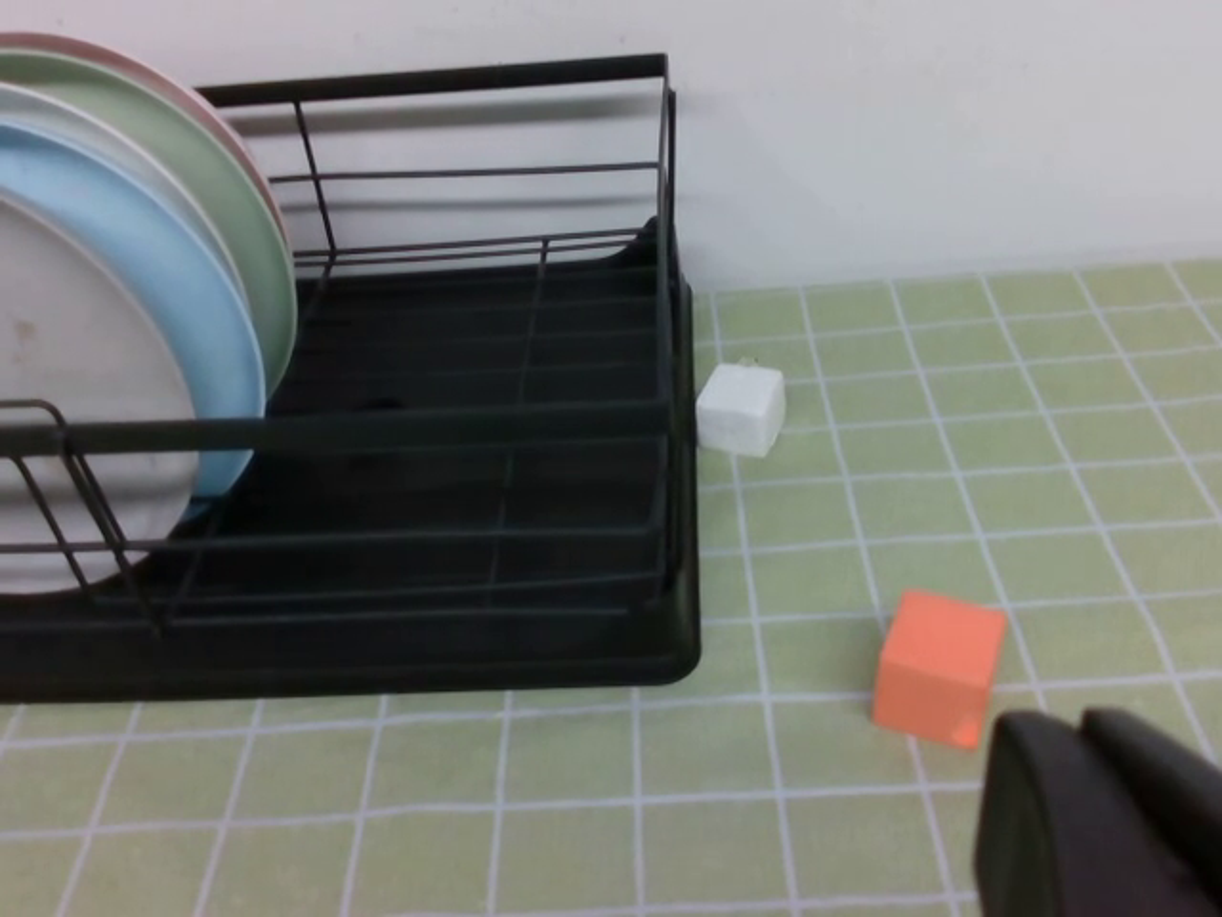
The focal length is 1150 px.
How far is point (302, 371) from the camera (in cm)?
59.9
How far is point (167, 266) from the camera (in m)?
0.451
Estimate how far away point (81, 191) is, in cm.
43.7
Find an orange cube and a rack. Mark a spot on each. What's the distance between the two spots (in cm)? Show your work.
Orange cube: at (936, 665), depth: about 39.4 cm
Rack: at (480, 430), depth: about 37.6 cm
Offset across the image: about 17.2 cm
Depth offset = 39.4 - 37.6 = 1.8 cm
Total distance = sqrt(offset across the image^2 + depth offset^2) = sqrt(17.2^2 + 1.8^2) = 17.3 cm
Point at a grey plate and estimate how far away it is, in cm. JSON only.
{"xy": [88, 354], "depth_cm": 45.2}
